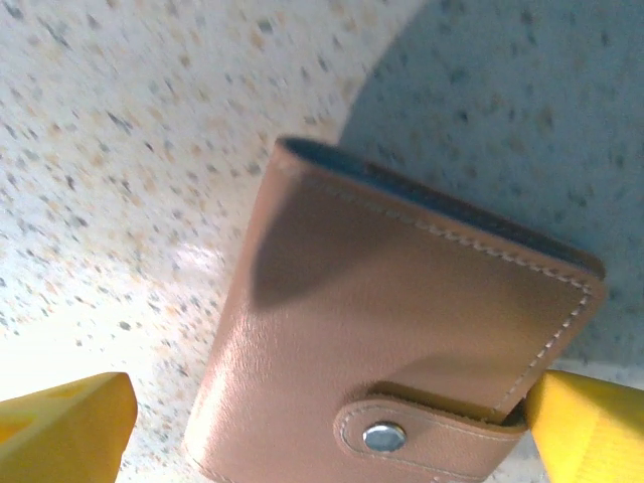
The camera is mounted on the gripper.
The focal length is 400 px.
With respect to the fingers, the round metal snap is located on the right.
